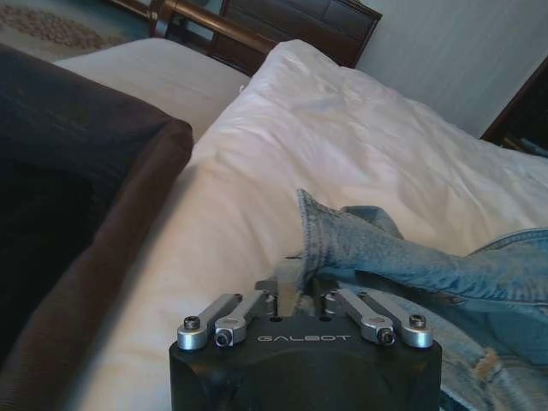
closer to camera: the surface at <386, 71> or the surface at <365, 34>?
The surface at <365, 34>
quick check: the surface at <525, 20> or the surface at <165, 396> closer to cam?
The surface at <165, 396>
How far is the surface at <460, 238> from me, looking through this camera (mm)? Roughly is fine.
497 mm
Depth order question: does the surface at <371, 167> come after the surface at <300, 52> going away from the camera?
No
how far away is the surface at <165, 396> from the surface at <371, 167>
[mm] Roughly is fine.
456 mm
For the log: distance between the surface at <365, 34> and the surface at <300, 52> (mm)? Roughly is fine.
1799 mm
